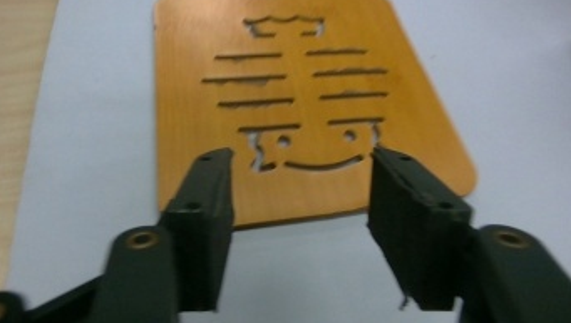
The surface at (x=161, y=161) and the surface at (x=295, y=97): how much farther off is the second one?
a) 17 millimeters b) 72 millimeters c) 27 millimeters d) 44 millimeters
c) 27 millimeters

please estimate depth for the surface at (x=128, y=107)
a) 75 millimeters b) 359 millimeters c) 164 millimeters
c) 164 millimeters

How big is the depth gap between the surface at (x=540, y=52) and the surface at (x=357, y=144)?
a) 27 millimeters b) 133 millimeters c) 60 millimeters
c) 60 millimeters

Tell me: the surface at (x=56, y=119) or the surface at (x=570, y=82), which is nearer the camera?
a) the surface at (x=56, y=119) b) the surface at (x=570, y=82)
a) the surface at (x=56, y=119)

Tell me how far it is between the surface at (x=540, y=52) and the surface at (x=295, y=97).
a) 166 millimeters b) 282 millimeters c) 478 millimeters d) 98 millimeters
a) 166 millimeters

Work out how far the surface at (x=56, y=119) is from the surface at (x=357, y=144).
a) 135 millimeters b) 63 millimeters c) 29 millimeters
a) 135 millimeters

